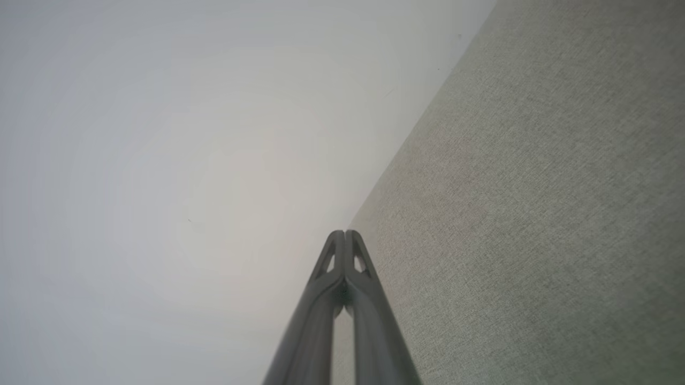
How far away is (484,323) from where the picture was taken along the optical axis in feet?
0.551

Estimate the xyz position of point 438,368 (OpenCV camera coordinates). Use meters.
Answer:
(0.069, 0.113, 0.187)

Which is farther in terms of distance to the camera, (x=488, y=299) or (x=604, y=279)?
(x=488, y=299)

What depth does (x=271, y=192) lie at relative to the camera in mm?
656

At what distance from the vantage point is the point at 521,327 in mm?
147

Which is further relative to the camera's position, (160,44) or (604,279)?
(160,44)

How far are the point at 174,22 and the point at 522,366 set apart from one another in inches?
26.80

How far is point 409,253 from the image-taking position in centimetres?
26.7

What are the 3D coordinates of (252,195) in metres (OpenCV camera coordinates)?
(-0.222, -0.040, 0.655)

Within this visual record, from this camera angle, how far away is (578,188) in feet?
0.473

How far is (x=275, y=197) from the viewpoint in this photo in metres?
0.664

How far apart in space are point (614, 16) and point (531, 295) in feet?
0.611

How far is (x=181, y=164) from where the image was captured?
1.835ft

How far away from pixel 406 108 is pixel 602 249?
509mm

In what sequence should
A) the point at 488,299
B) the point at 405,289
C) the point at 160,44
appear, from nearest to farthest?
the point at 488,299
the point at 405,289
the point at 160,44

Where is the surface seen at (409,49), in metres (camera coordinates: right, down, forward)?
(0.131, -0.319, 0.517)

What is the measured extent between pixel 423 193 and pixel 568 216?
0.500 feet

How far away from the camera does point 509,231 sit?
174mm

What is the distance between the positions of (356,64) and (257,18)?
0.200 meters

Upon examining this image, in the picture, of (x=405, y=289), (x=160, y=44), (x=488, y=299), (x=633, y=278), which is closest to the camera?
(x=633, y=278)

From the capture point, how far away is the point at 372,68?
0.531 meters

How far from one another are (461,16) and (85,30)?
2.270 ft
